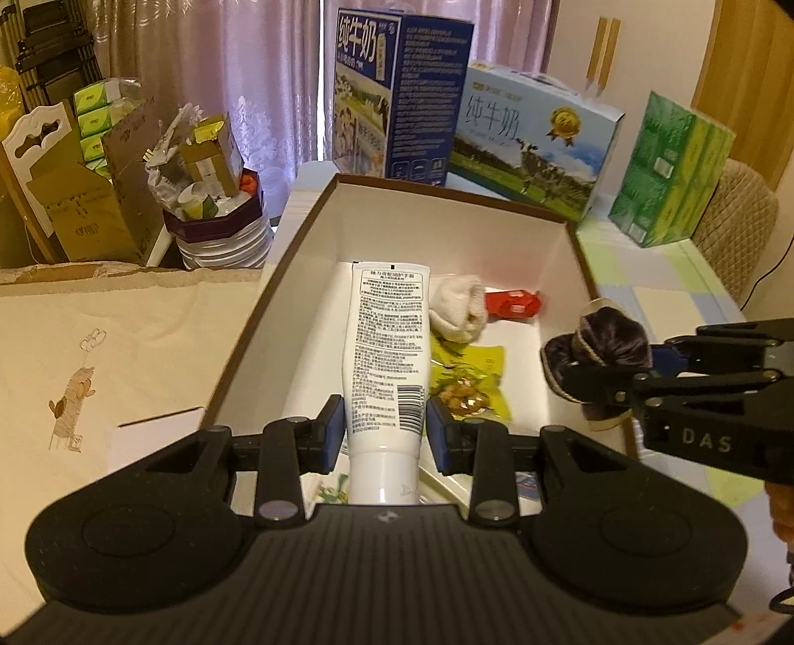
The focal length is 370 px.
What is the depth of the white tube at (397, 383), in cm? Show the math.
Actual span ≈ 3.6 cm
Edge pixels: (342, 382), (428, 385)
Apparent span = √((428 − 342)² + (385 − 382)²) = 86 px
Depth = focal length × actual span ÷ apparent span = 370 × 3.6 ÷ 86 = 15.5 cm
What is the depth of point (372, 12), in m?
0.32
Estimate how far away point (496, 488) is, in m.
0.07
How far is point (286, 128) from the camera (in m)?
1.30
